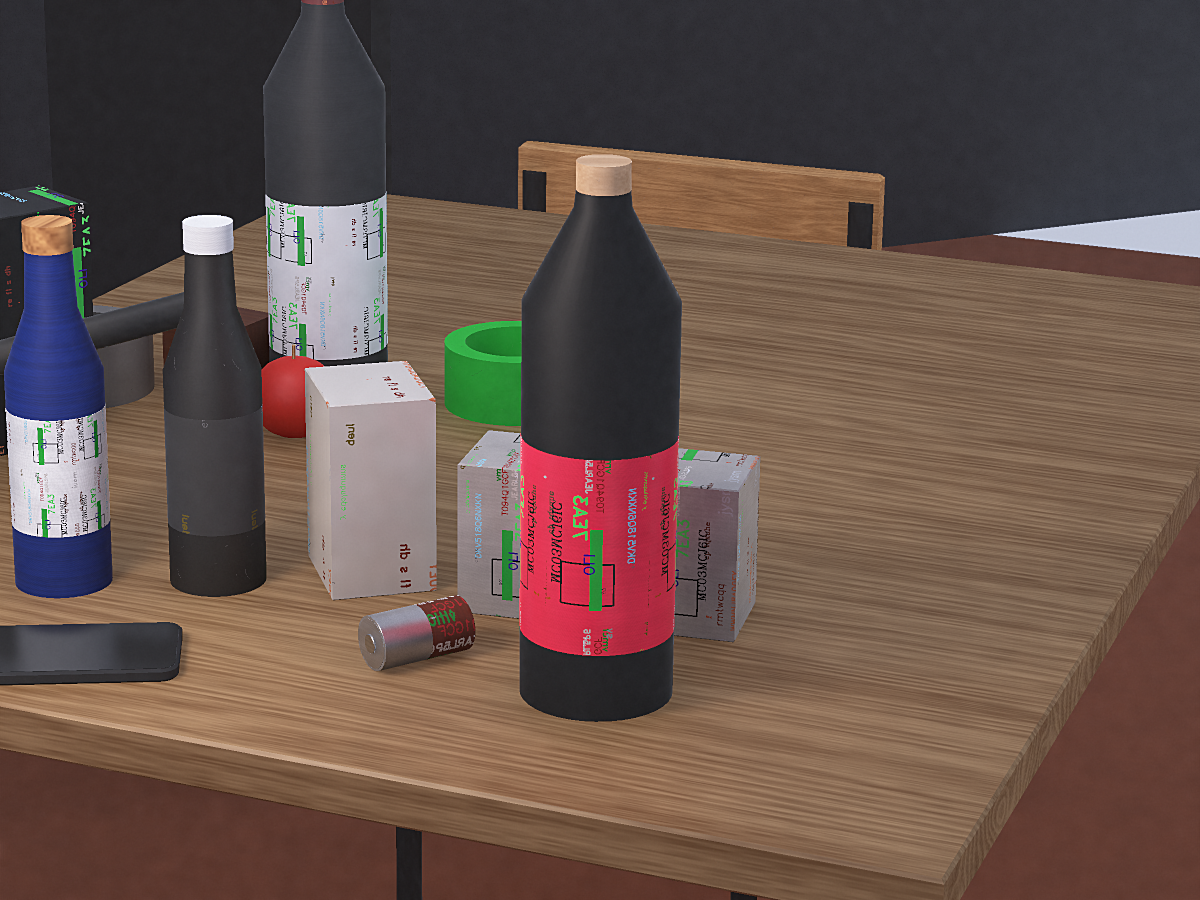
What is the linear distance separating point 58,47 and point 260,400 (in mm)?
1877

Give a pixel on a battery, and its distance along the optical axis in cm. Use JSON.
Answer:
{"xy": [416, 633], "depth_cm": 170.4}

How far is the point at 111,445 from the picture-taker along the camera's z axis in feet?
6.829

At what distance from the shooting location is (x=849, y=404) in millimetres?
2194

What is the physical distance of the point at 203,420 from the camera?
1.777m

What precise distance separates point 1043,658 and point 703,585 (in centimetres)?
20.6

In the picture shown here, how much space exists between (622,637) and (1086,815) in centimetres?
212.4

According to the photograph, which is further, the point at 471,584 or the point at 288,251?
the point at 288,251

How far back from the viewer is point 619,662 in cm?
163.7

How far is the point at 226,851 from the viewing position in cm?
351.8

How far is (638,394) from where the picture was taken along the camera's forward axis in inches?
62.57

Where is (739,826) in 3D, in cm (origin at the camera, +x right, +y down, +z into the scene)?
(7.2, 19.5, 152.6)

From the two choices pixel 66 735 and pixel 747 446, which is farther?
pixel 747 446

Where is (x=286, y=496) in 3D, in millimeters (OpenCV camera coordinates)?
(-212, 31, 1987)

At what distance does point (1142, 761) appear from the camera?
3795 millimetres

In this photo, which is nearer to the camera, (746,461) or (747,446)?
(746,461)

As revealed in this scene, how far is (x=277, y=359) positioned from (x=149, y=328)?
188 millimetres

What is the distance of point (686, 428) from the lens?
2135 millimetres
